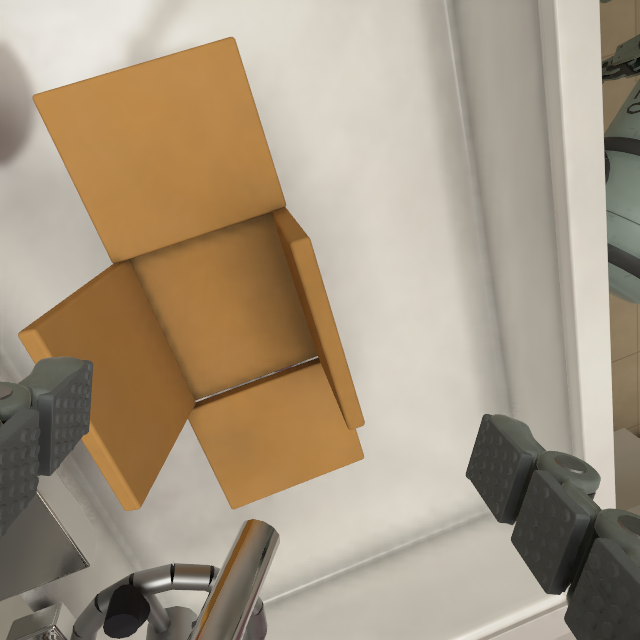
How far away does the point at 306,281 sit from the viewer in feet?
0.744

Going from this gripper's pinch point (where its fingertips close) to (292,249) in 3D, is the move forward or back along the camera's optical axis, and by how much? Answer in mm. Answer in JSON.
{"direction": "forward", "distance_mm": 74}

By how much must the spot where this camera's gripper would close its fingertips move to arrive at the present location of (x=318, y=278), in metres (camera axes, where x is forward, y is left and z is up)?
(0.081, -0.008, 0.050)

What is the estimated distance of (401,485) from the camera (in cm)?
55.9

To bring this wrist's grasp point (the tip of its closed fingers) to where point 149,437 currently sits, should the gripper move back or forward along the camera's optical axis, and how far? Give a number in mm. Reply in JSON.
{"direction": "forward", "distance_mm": 128}

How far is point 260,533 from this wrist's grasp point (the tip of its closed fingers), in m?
0.121

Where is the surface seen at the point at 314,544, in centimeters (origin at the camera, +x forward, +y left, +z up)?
(56.3, 0.6, -26.1)

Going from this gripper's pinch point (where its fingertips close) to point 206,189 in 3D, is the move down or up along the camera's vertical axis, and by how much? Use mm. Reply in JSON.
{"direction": "up", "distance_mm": 107}

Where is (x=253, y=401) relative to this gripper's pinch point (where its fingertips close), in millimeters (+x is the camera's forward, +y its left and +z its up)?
(194, 38, -27)

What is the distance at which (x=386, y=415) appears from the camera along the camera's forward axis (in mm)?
519

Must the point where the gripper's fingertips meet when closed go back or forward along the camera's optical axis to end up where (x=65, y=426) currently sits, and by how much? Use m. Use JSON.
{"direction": "back", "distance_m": 0.023}

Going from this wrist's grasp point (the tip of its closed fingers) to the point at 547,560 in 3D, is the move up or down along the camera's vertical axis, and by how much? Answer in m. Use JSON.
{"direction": "down", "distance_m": 0.025}

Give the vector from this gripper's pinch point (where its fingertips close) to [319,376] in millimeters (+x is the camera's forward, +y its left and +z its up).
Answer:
(198, -8, -10)

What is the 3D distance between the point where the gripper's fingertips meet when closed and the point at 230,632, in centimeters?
11.8

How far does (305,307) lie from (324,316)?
0.042 metres

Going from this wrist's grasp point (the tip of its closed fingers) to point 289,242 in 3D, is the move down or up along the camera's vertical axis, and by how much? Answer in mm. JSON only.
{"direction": "up", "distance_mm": 66}

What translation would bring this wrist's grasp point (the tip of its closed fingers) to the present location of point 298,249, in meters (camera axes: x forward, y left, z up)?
(0.074, 0.001, 0.063)

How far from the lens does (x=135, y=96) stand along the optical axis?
0.258 m

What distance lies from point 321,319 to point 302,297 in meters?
0.039

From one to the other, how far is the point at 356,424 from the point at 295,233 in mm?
107
